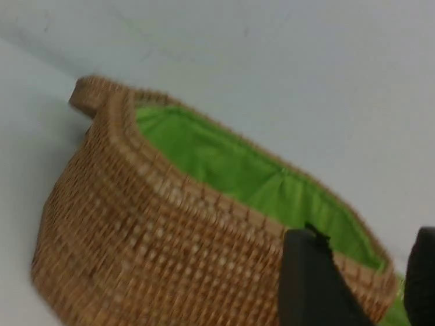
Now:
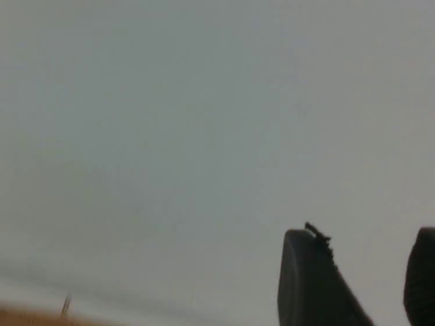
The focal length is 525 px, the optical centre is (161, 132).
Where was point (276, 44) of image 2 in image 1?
out of view
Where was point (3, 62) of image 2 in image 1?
out of view
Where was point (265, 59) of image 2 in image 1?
out of view
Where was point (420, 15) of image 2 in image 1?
out of view
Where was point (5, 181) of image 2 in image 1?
out of view
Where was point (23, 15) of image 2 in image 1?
out of view
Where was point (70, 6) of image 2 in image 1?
out of view
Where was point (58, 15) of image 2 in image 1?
out of view
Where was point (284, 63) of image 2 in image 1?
out of view
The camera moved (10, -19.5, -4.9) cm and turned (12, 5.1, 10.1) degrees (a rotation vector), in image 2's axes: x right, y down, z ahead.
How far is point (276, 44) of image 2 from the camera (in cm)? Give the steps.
In image 1: out of view, so can't triangulate
Estimated depth ≈ 62.2 cm
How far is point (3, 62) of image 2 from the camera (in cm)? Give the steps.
In image 1: out of view, so can't triangulate
Estimated depth ≈ 58.6 cm
